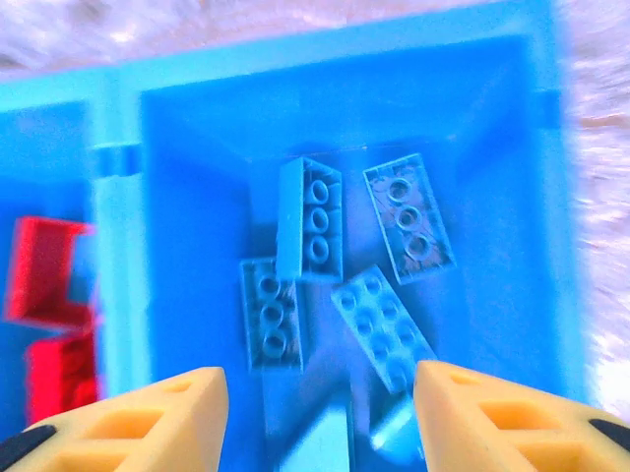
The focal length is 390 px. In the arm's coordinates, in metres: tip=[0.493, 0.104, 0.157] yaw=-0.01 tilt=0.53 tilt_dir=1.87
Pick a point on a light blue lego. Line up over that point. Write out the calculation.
Light blue lego: pixel (409, 220)
Where the gripper would land: (357, 314)
Error right in the picture ~ 0.029 m
Error up in the picture ~ 0.050 m
Picture right, in the arm's axes = (cos(yaw), sin(yaw)) = (cos(-0.01), sin(-0.01)) = (1.000, -0.010)
Picture up, in the arm's axes = (-sin(yaw), cos(yaw)) = (0.010, 1.000)
Move = error right * picture right + error up * picture up = 0.029 * (1.000, -0.010) + 0.050 * (0.010, 1.000) = (0.030, 0.050) m
Target = tip + move = (0.493, 0.104) + (0.030, 0.050) = (0.523, 0.154) m
Distance to move = sqrt(0.030**2 + 0.050**2) = 0.058 m
Lined up already (within 0.02 m)? 0.058 >= 0.02, so no
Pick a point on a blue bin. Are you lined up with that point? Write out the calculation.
Blue bin: pixel (164, 151)
Where the gripper would land: (357, 314)
Error right in the picture ~ -0.069 m
Error up in the picture ~ 0.074 m
Picture right, in the arm's axes = (cos(yaw), sin(yaw)) = (cos(-0.01), sin(-0.01)) = (1.000, -0.010)
Picture up, in the arm's axes = (-sin(yaw), cos(yaw)) = (0.010, 1.000)
Move = error right * picture right + error up * picture up = -0.069 * (1.000, -0.010) + 0.074 * (0.010, 1.000) = (-0.068, 0.075) m
Target = tip + move = (0.493, 0.104) + (-0.068, 0.075) = (0.425, 0.179) m
Distance to move = sqrt((-0.068)**2 + 0.075**2) = 0.101 m
Lined up (within 0.02 m)? 0.101 >= 0.02, so no
